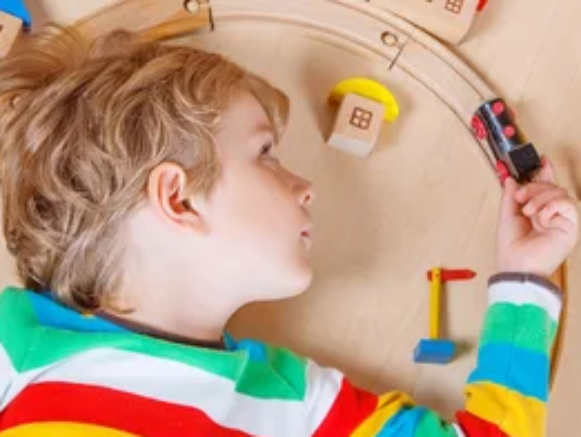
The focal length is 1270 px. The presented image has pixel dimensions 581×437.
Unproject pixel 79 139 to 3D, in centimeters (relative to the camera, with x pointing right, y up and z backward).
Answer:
(-17, 6, -104)

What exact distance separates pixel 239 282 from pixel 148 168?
0.12m

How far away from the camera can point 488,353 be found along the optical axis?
1092mm

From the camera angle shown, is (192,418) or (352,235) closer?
(192,418)

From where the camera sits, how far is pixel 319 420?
1057 millimetres

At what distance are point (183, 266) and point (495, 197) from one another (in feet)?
1.12

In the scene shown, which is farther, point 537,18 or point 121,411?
point 537,18

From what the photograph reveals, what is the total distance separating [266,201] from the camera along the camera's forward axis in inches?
40.5

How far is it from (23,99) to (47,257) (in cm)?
14

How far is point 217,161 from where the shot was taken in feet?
3.37

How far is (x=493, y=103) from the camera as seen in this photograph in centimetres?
118

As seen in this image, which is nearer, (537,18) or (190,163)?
(190,163)

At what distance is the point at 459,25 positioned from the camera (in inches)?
48.4

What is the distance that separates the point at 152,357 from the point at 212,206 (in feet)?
0.43

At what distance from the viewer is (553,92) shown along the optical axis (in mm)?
1258

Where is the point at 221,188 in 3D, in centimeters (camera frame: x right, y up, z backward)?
(-6, 2, -103)

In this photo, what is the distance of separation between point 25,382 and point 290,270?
0.75 feet

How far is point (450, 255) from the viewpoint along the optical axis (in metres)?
1.21

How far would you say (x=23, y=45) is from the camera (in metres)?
1.15

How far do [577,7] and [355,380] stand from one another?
441 mm

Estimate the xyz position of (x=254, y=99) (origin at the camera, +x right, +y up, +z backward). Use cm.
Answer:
(-3, 10, -107)
